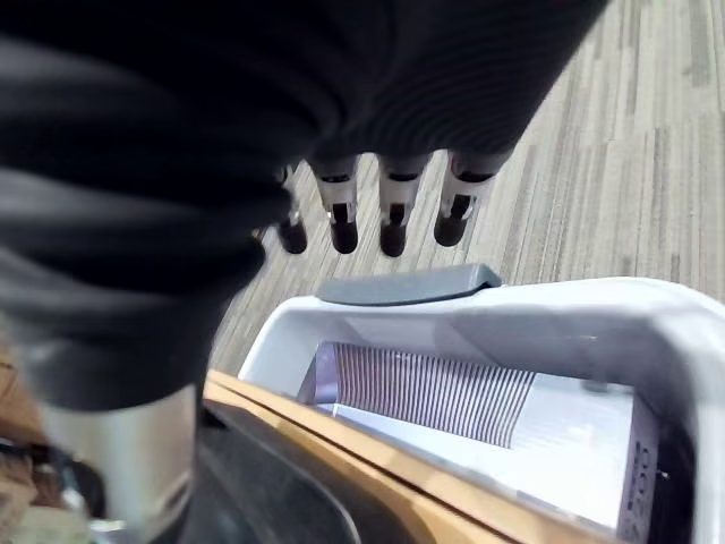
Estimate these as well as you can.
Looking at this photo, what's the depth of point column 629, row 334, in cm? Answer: 17.0 cm
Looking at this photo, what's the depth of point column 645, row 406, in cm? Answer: 17.8 cm
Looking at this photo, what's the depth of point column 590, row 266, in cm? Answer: 65.9 cm
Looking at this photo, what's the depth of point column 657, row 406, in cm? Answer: 17.6 cm
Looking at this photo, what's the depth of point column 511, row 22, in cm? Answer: 6.0 cm
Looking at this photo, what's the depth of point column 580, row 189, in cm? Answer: 73.4 cm
